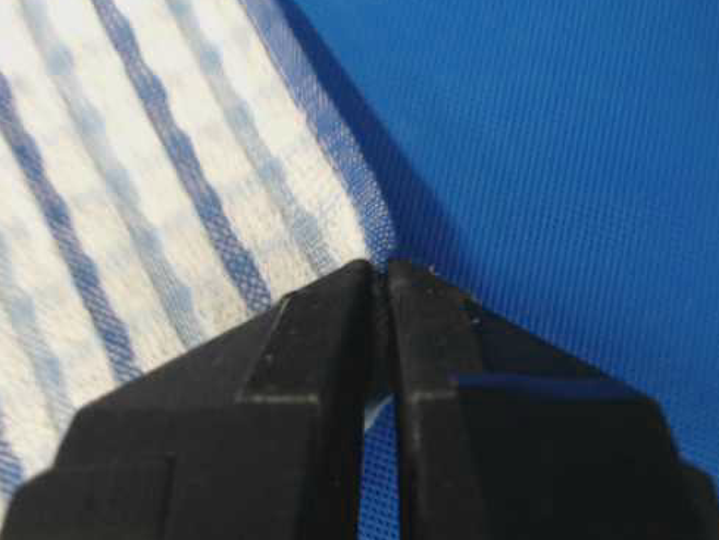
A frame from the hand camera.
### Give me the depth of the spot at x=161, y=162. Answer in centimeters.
18.4cm

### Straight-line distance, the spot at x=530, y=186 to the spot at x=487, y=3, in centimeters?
4.0cm

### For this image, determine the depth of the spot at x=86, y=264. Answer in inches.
7.1in

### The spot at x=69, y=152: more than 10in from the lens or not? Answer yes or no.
No

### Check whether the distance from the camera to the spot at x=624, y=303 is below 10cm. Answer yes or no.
No

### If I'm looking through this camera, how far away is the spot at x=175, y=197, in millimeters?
183mm

